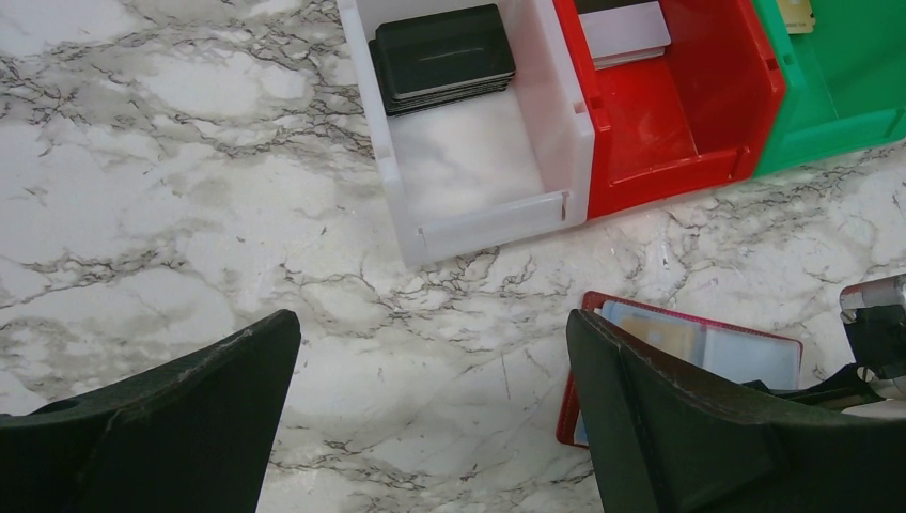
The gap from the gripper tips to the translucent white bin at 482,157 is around 203 mm.
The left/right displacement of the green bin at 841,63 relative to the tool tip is 296 mm right.
